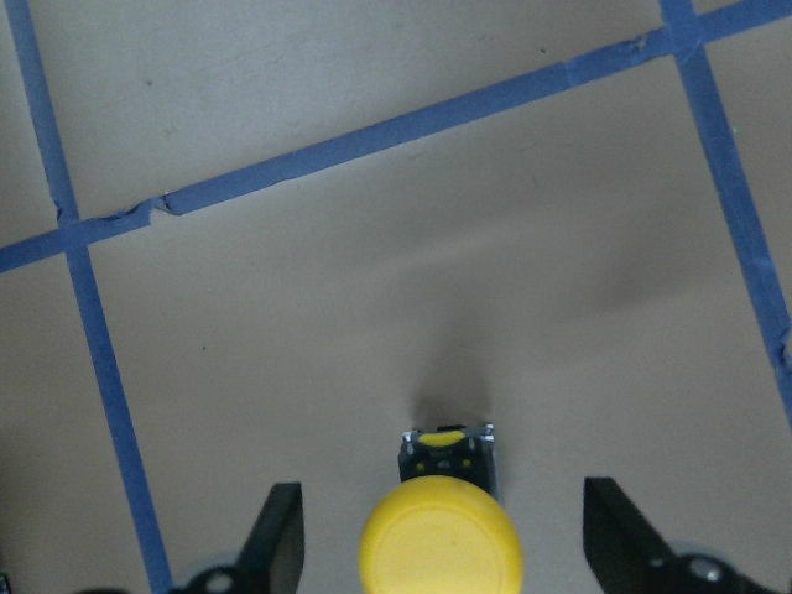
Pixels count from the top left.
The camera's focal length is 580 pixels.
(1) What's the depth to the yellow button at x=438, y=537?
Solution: Around 0.154 meters.
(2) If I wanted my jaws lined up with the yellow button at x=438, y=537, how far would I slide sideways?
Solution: Left by 0.001 meters.
